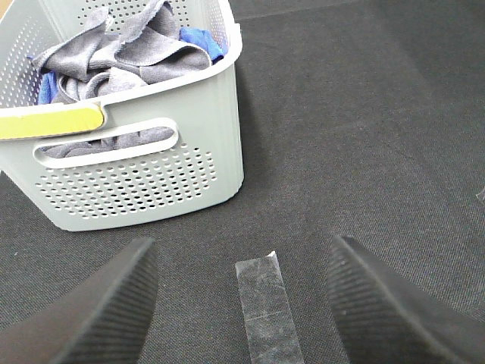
To hide the part of the grey-lavender towel seen at [124, 57], which half of the photo should you cover, the right or left?
Left
If the goal is to get the grey-lavender towel seen at [124, 57] nearer the photo's vertical midline, should I tap its left or right side?
Left
